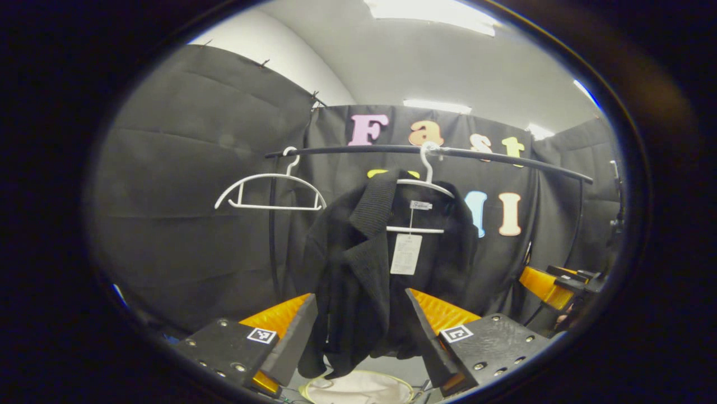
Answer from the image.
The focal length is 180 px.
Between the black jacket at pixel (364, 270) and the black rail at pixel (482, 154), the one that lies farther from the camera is the black rail.
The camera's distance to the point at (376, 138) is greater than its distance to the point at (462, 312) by forty-three inches.
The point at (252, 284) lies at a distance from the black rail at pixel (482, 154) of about fifty-one inches.
